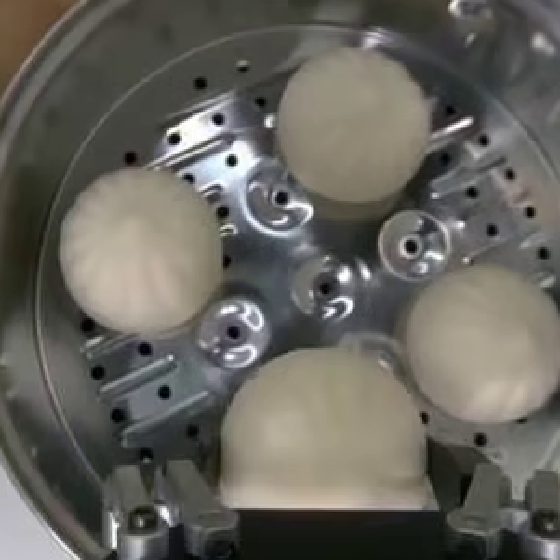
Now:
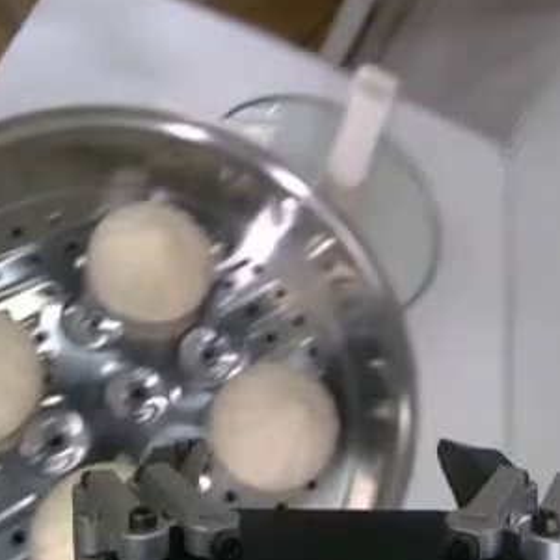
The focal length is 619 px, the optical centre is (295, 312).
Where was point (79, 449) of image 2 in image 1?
[254, 347]
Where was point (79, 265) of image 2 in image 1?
[269, 126]
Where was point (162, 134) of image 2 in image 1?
out of view
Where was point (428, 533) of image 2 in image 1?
on the gripper
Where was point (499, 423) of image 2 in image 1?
out of view
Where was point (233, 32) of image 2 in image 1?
out of view
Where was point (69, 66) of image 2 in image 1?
out of view
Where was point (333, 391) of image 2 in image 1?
out of view
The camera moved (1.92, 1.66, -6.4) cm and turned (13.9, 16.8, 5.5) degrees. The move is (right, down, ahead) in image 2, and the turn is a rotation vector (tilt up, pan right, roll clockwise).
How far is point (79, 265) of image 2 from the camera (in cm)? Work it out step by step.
Match in image 1: (269, 126)
Lens distortion: small
Corrected for the turn = (269, 126) rotated by (-13.9, -16.8, -5.5) degrees = (73, 288)
Disparity in y = 288 - 265 = 23 px
Pixels from centre = 288 - 312 = -24 px
Depth = (focal length · move down - pixels from centre · move ahead) / disparity = (619 · 1.66 - (-24) · (-6.4)) / 23 = (1027.54 - 153.6) / 23 = 873.94 / 23 = 38.0 cm
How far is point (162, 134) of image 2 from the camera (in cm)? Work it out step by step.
Match in image 1: out of view, so can't triangulate
Estimated depth ≈ 36.0 cm
